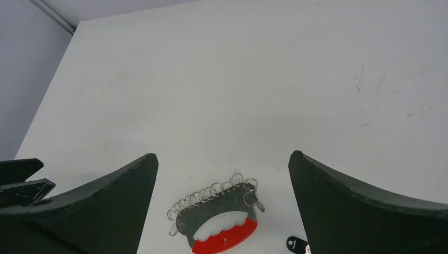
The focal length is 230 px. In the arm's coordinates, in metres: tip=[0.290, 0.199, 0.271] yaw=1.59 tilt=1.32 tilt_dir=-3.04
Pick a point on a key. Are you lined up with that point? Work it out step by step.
Key: at (251, 198)
Going straight down, the gripper lands at: (271, 201)
Error right in the picture ≈ -0.034 m
Error up in the picture ≈ 0.006 m
Picture right, in the arm's axes = (cos(yaw), sin(yaw)) = (cos(1.59), sin(1.59)) = (-0.019, 1.000)
Picture up, in the arm's axes = (-sin(yaw), cos(yaw)) = (-1.000, -0.019)
Move = error right × picture right + error up × picture up = -0.034 × (-0.019, 1.000) + 0.006 × (-1.000, -0.019) = (-0.005, -0.034) m
Goal = tip + move = (0.290, 0.199) + (-0.005, -0.034) = (0.285, 0.165) m
Length of the move = √((-0.005)² + (-0.034)²) = 0.034 m
Lined up (within 0.02 m)? 0.034 ≥ 0.02, so no
